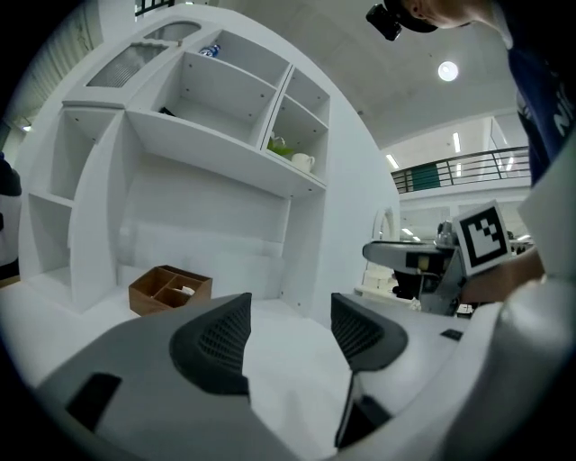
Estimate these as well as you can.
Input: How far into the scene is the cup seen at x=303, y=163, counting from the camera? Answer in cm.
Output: About 48.0 centimetres.
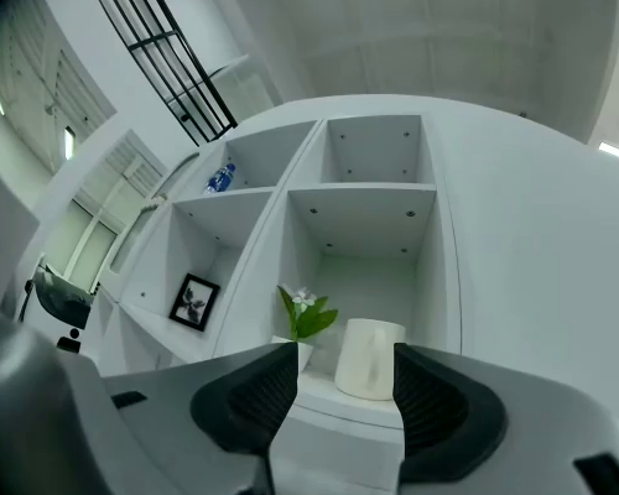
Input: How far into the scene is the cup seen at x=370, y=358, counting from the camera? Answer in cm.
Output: About 17.3 centimetres.
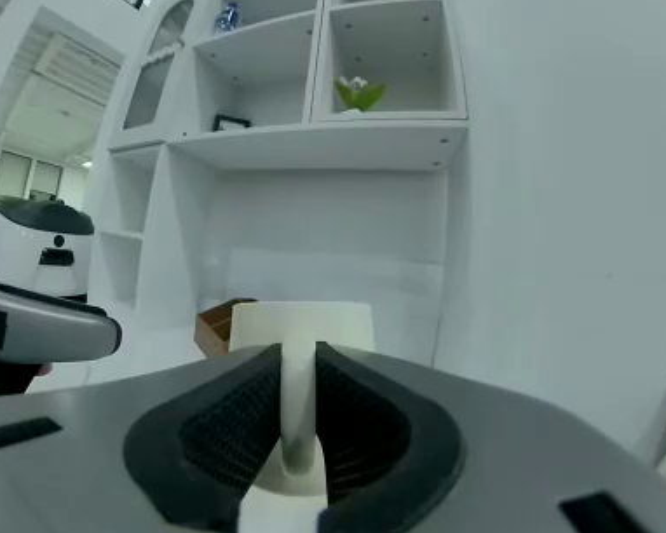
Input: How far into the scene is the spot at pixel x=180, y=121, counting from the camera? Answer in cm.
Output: About 56.4 centimetres.
